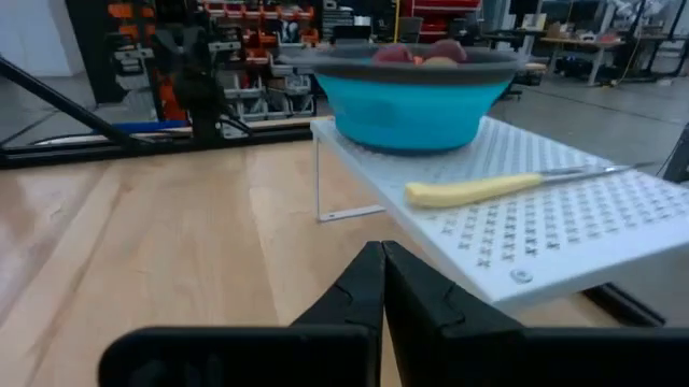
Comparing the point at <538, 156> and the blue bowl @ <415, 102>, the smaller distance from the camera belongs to the blue bowl @ <415, 102>.
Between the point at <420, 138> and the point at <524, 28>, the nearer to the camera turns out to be the point at <420, 138>.
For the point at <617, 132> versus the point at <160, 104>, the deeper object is the point at <617, 132>.
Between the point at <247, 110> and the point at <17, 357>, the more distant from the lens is the point at <247, 110>.
